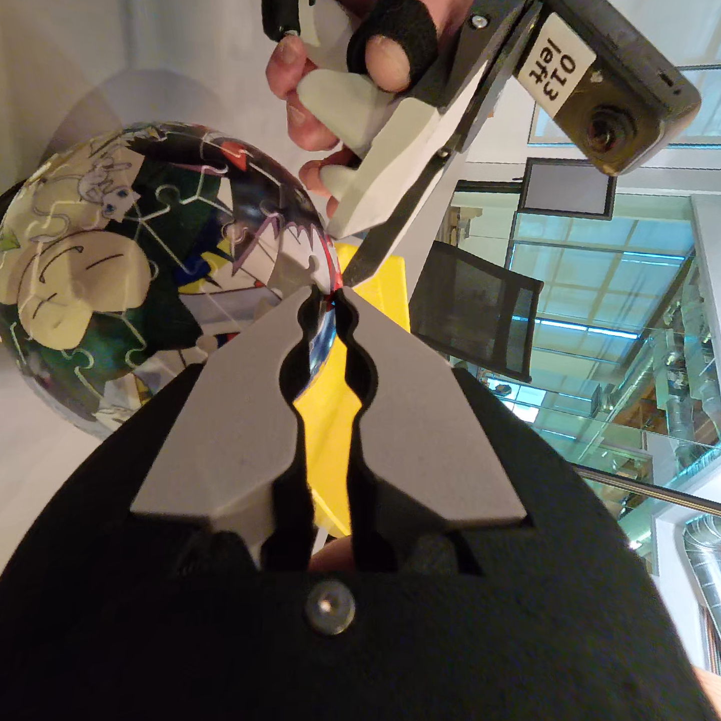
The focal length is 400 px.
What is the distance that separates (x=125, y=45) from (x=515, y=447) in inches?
9.57

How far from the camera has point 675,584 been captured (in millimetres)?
3518

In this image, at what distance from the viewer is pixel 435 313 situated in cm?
127.3

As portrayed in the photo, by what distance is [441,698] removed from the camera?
46 millimetres

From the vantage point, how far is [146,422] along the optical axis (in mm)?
77

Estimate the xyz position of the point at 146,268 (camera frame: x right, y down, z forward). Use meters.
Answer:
(-0.060, -0.026, 0.105)

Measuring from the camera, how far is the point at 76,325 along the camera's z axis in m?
0.11

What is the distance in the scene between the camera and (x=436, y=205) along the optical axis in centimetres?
101.4

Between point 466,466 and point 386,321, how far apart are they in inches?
1.91

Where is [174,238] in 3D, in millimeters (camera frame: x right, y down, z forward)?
(-53, -35, 107)

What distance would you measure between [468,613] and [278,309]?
0.275 feet

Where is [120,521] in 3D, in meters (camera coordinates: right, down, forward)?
(-0.038, 0.025, 0.062)

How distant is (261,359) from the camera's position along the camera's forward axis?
95 millimetres

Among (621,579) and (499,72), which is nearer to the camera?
(621,579)

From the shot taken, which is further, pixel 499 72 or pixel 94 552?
pixel 499 72

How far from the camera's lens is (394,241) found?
215 mm

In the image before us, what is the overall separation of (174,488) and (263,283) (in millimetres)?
68

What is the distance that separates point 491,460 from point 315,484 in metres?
0.48

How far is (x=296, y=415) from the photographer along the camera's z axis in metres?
0.08

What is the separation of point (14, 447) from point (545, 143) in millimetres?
5438
